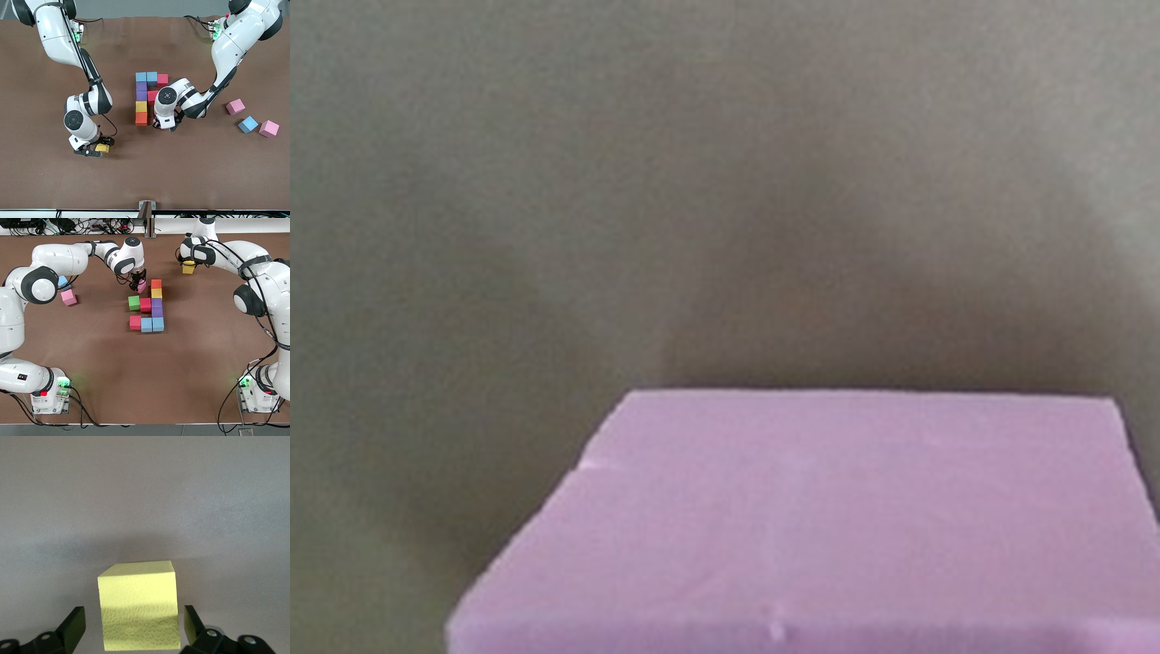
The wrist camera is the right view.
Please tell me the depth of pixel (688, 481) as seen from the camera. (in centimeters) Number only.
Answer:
13.3
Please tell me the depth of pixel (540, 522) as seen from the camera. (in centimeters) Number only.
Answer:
12.6
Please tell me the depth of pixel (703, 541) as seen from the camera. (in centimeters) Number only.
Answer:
12.0
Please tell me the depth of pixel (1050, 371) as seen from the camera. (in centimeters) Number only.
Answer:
15.9
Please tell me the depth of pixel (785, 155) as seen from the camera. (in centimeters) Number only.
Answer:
15.8
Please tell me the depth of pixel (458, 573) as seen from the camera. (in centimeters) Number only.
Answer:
18.2
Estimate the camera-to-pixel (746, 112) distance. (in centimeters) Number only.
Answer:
15.8
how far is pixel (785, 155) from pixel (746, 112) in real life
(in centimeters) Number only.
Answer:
0.7
